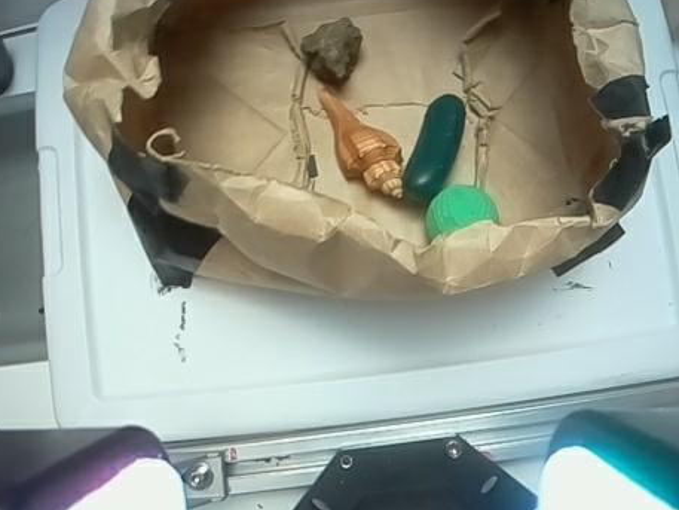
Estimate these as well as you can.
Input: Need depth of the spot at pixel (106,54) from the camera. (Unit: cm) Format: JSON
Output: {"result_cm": 22.1}
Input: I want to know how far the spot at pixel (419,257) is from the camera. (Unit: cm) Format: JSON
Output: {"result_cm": 19.1}
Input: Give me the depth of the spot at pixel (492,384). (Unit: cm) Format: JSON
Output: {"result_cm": 29.1}
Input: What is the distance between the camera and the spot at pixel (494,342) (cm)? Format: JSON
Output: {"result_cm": 29.6}
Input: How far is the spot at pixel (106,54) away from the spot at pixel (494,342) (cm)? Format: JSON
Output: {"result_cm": 25.7}
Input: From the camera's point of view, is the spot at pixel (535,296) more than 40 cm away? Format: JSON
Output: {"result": false}
